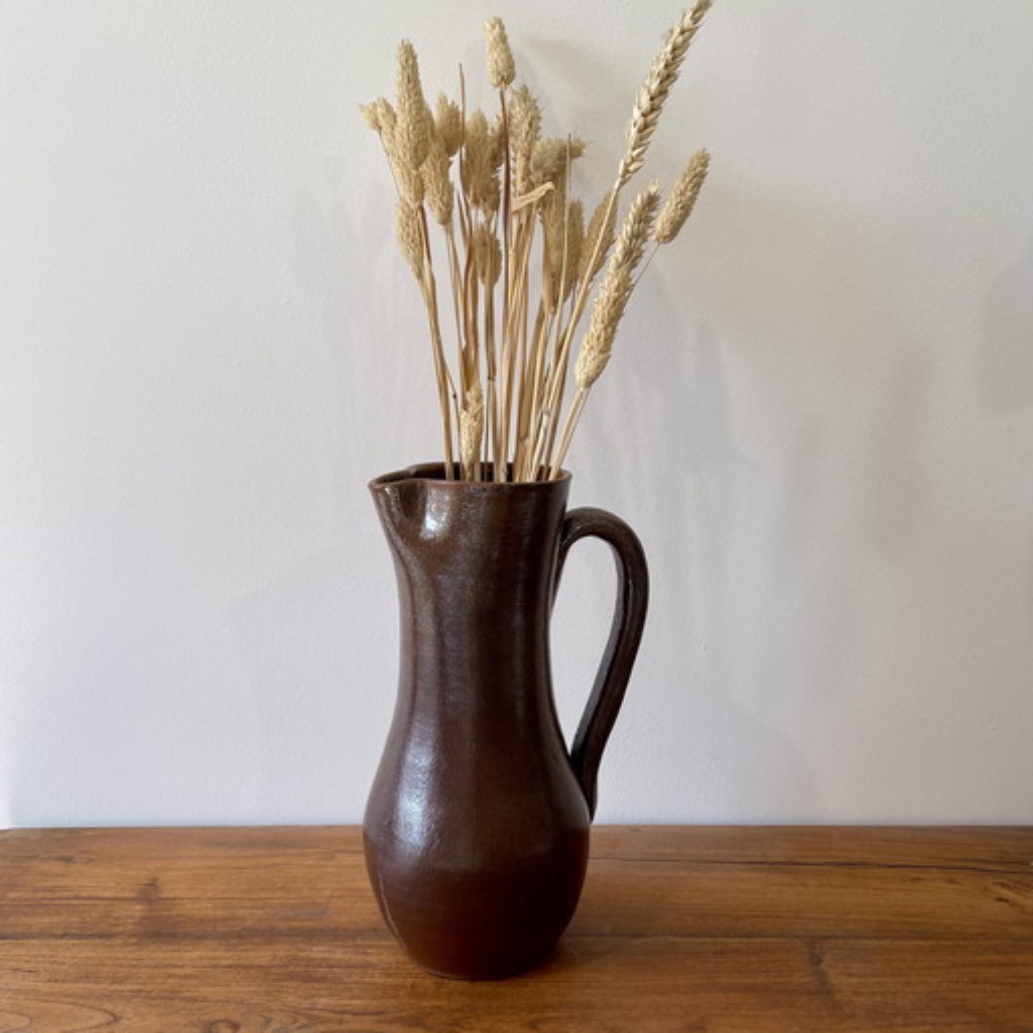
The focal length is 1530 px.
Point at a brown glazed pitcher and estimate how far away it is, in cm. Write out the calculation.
Position in the image: (489, 723)
Opposite edges: (473, 977), (501, 485)
Span in the image = √((501 − 473)² + (977 − 485)²) = 493 px
Real span ≈ 26.2 cm
Distance from the camera = focal length × real span / span in the image = 1530 × 26.2 / 493 = 81.3 cm
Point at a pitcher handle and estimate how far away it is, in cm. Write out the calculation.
Position in the image: (618, 636)
Opposite edges: (594, 814), (610, 515)
Span in the image = √((610 − 594)² + (814 − 515)²) = 299 px
Real span ≈ 16.8 cm
Distance from the camera = focal length × real span / span in the image = 1530 × 16.8 / 299 = 86.0 cm
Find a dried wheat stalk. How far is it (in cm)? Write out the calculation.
Position in the image: (523, 251)
Opposite edges: (503, 25), (507, 477)
Span in the image = √((507 − 503)² + (477 − 25)²) = 452 px
Real span ≈ 24.8 cm
Distance from the camera = focal length × real span / span in the image = 1530 × 24.8 / 452 = 83.9 cm
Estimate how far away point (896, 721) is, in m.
1.012
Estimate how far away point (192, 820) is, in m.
1.017
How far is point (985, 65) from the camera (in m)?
0.934
